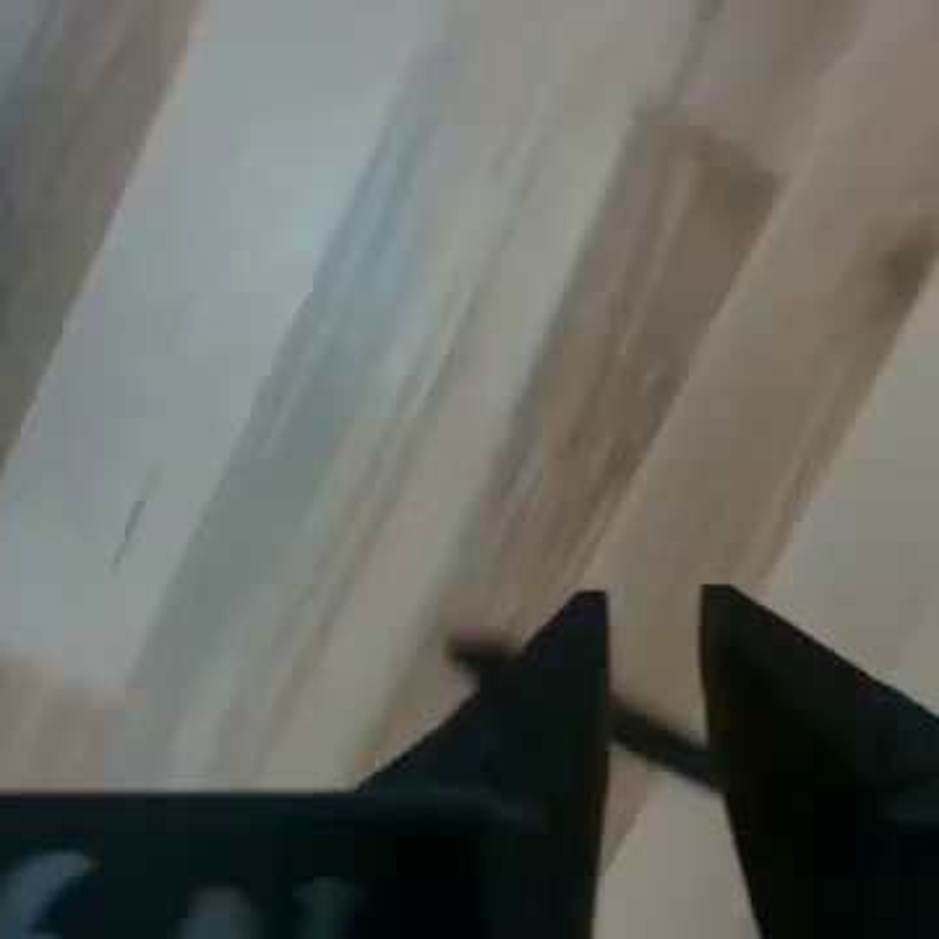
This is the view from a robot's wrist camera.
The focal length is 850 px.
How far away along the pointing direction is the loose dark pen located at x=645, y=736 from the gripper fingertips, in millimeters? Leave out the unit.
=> 86
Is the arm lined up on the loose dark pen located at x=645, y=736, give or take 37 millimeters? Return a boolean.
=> False
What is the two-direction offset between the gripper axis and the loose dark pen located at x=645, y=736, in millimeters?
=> right: 9, down: 82
